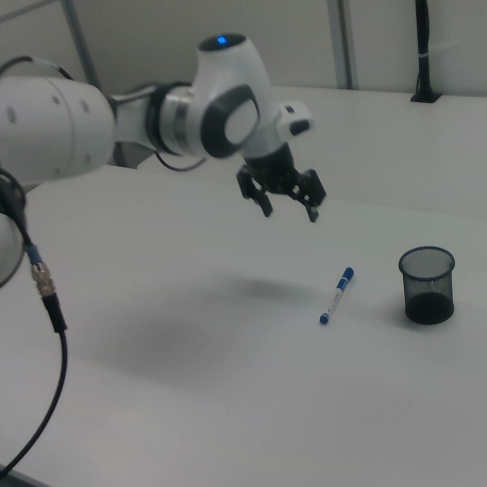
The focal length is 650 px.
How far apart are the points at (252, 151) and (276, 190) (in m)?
0.116
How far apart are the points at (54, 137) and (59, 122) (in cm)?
1.6
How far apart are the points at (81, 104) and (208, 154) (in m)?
0.232
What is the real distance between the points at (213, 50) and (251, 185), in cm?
30.2
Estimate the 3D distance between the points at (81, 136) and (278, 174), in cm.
40.1
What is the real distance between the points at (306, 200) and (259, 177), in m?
0.092
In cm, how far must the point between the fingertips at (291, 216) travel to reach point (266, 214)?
4.6
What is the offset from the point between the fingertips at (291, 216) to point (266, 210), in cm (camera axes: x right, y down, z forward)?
-4.5, -1.1, 0.4
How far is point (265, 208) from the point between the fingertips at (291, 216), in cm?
4.8
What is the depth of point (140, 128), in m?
0.891
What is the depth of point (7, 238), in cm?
55.2
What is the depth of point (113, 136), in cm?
69.8
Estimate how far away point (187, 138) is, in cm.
86.0
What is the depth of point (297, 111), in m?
0.990
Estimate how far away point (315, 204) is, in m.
1.059
